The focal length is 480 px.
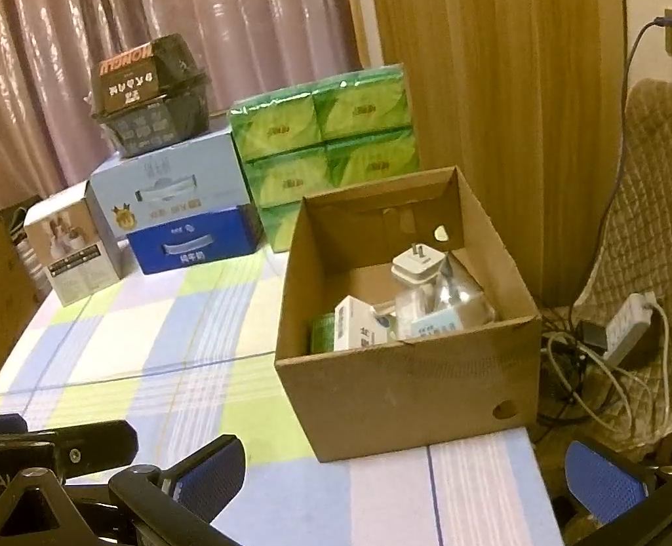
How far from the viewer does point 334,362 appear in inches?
14.59

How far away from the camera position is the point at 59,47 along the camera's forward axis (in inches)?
58.35

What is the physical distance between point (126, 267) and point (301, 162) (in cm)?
43.6

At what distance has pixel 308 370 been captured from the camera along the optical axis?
0.38m

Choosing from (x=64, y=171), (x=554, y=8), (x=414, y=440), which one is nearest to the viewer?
(x=414, y=440)

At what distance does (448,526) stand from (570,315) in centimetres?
75.7

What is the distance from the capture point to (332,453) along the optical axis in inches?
16.92

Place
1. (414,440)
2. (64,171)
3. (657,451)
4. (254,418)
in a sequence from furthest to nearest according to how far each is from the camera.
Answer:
(64,171)
(657,451)
(254,418)
(414,440)

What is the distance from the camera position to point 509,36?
80.6 cm

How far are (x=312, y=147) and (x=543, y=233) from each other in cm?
60.3

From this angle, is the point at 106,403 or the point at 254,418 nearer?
the point at 254,418

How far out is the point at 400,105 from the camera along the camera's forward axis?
2.180 feet

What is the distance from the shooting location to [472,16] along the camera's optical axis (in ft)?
2.59

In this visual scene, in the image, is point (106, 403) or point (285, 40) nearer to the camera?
point (106, 403)

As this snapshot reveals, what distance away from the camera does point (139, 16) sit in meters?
1.47

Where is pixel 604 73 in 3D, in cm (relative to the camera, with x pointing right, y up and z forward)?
(52.7, 42.5, 83.4)

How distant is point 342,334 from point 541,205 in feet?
2.36

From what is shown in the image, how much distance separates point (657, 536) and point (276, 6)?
173.1 cm

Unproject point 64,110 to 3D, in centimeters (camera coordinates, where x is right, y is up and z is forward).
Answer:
(-105.4, 63.6, 160.6)

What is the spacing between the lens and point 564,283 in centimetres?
110.4

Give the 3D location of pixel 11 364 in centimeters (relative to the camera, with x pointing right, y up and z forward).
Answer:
(-59.2, -14.3, 73.3)

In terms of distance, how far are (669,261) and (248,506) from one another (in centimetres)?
75.6

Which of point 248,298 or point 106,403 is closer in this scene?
point 106,403
